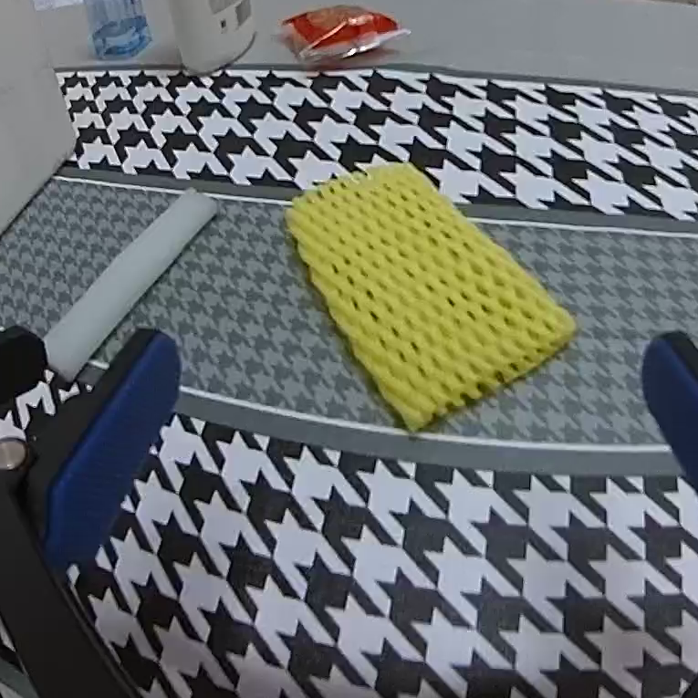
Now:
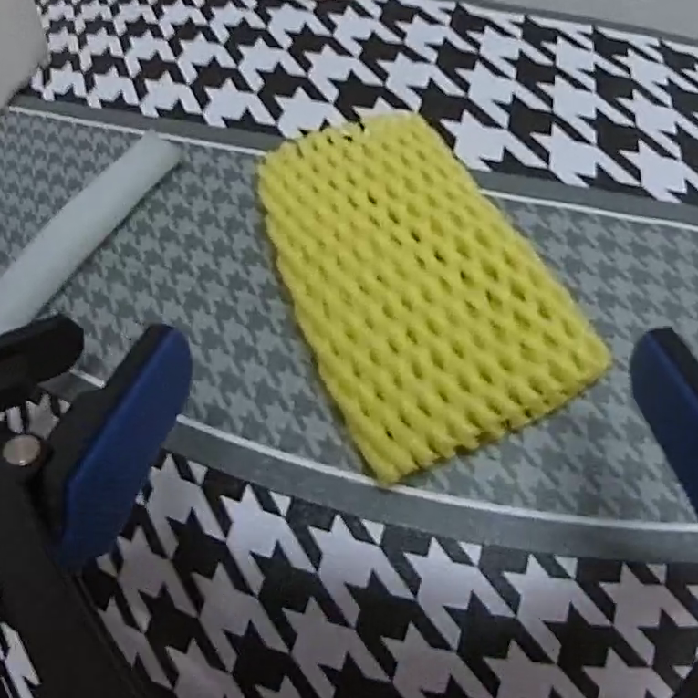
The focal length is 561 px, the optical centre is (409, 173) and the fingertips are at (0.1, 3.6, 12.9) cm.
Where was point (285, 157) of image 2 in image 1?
[307, 199]
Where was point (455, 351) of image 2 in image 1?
[457, 325]
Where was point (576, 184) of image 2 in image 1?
[538, 207]
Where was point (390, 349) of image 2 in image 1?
[407, 327]
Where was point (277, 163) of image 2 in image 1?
[302, 204]
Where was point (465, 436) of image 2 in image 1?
[470, 385]
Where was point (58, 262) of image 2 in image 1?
[121, 296]
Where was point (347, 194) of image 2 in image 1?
[361, 223]
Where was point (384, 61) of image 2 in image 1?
[375, 125]
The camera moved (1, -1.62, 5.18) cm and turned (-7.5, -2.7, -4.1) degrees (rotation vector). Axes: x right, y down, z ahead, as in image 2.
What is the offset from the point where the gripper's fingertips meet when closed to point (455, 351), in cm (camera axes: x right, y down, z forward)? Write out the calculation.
In image 1: (457, 325)
Lens distortion: small
Without the rotation = (457, 325) rotated by (7.5, 2.7, 4.1) degrees = (474, 253)
Disparity in y = 253 - 351 = -98 px
Pixels from centre = 253 - 173 = 80 px
Depth = (focal length · move down - pixels from centre · move ahead) / disparity = (561 · (-1.62) - 80 · 5.18) / (-98) = (-908.82 - 414.4) / (-98) = -1323.22 / (-98) = 13.5 cm
Right of the camera = (x - centre x) · depth / focal length = (455 - 409) · 13.5 / 561 = 1.1 cm
Down from the camera = (y - centre y) · depth / focal length = (351 - 173) · 13.5 / 561 = 4.3 cm
From the fingertips = (right, down, depth) - fingertips = (1.1, 4.3, 13.5) - (0.1, 3.6, 12.9) = (1.0, 0.7, 0.6) cm
Between the fingers? yes
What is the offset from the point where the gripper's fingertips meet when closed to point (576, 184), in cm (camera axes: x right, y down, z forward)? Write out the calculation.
In image 1: (538, 207)
Lens distortion: small
Without the rotation = (538, 207) rotated by (7.5, 2.7, 4.1) degrees = (566, 144)
Disparity in y = 144 - 184 = -40 px
Pixels from centre = 144 - 173 = -29 px
Depth = (focal length · move down - pixels from centre · move ahead) / disparity = (561 · (-1.62) - (-29) · 5.18) / (-40) = (-908.82 - (-150.22)) / (-40) = -758.6 / (-40) = 19.0 cm
Right of the camera = (x - centre x) · depth / focal length = (576 - 409) · 19.0 / 561 = 5.7 cm
Down from the camera = (y - centre y) · depth / focal length = (184 - 173) · 19.0 / 561 = 0.4 cm
From the fingertips = (right, down, depth) - fingertips = (5.7, 0.4, 19.0) - (0.1, 3.6, 12.9) = (5.6, -3.2, 6.1) cm
Between the fingers? no
